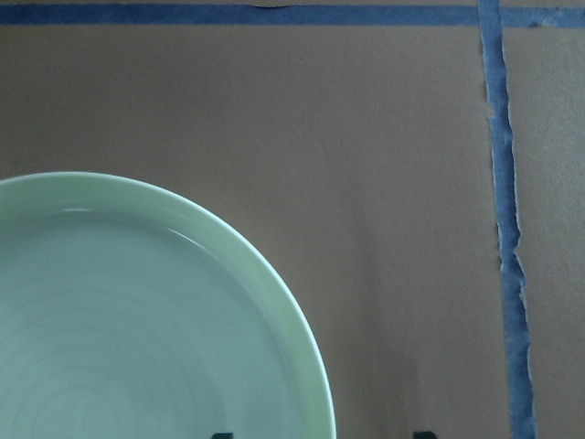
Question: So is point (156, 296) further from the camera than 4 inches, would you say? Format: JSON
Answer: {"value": true}

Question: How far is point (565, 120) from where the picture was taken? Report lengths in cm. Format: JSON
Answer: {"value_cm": 17.3}

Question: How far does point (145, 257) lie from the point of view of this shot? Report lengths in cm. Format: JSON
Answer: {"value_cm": 15.8}

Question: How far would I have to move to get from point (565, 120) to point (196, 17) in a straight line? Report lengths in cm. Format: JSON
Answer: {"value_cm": 15.9}

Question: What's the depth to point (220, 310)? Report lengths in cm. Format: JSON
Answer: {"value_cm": 15.5}

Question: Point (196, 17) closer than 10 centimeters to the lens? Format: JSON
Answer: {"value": false}

